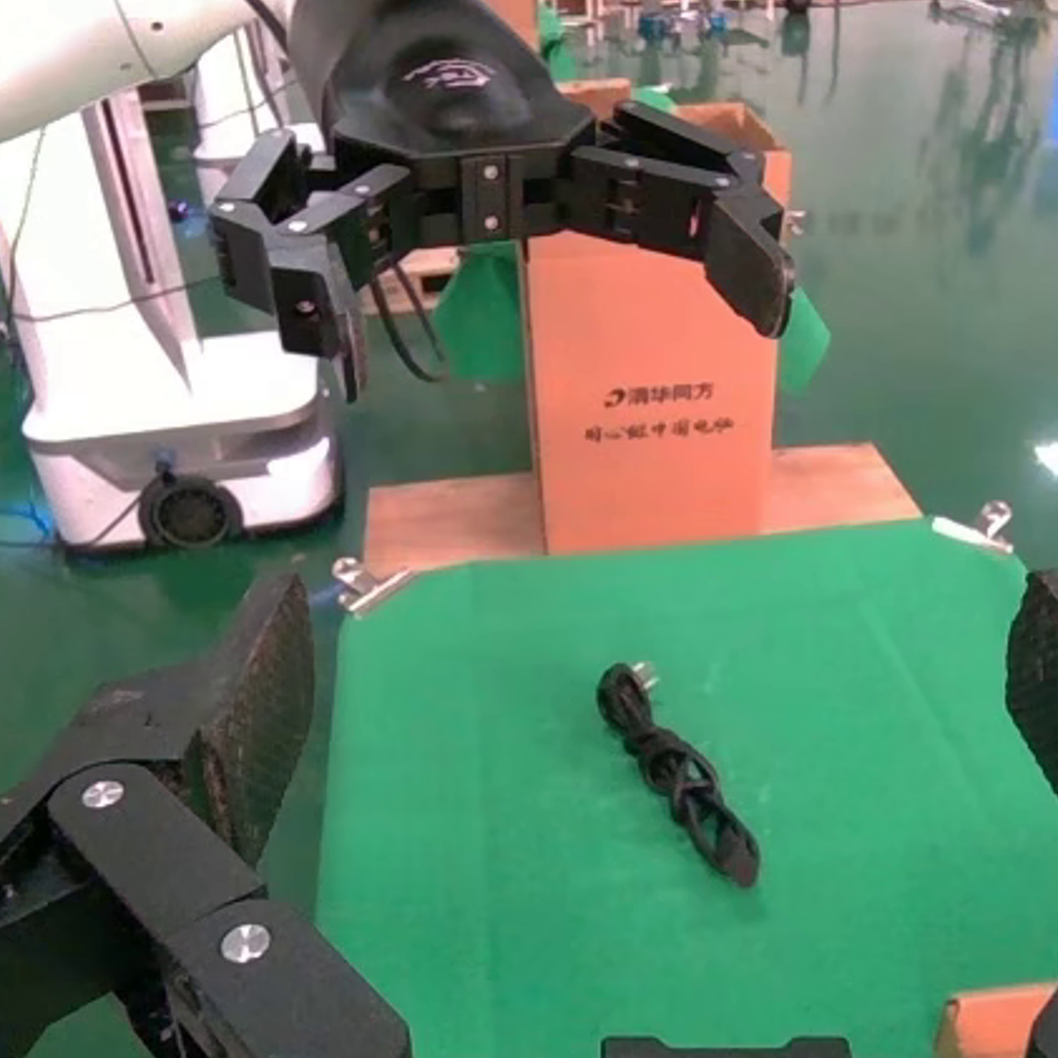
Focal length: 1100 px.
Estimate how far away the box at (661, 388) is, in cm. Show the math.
Actual span: about 39.1 cm
Edge pixels: (534, 395), (775, 382)
Span in the image = sqrt((775 - 534)^2 + (395 - 382)^2) = 241 px
Depth = focal length * actual span / span in the image = 1100 * 39.1 / 241 = 178.5 cm
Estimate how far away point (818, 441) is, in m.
2.247
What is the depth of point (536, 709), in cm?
81.5
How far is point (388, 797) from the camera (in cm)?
74.5
